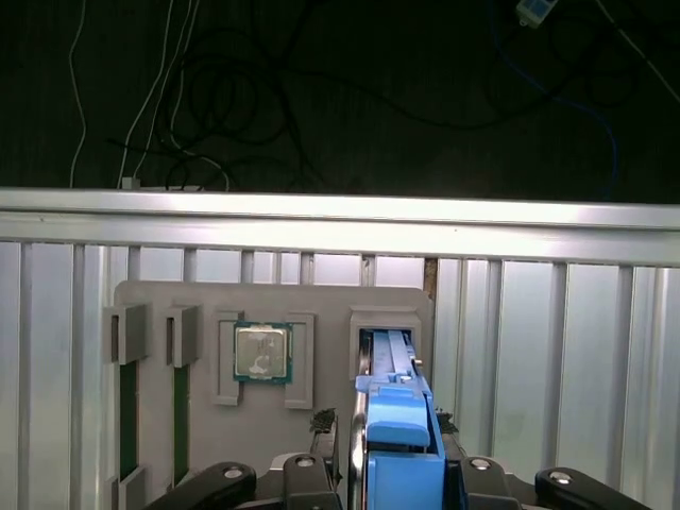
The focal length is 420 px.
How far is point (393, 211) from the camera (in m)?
0.268
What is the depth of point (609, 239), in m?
0.258
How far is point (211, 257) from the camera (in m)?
0.278
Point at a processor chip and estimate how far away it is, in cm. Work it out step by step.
Pixel: (260, 344)
Edges: (261, 379), (263, 324)
Span in the image = sqrt((263 - 261)^2 + (379 - 324)^2) = 55 px
Real span ≈ 3.4 cm
Depth = focal length * real span / span in the image = 420 * 3.4 / 55 = 26.0 cm
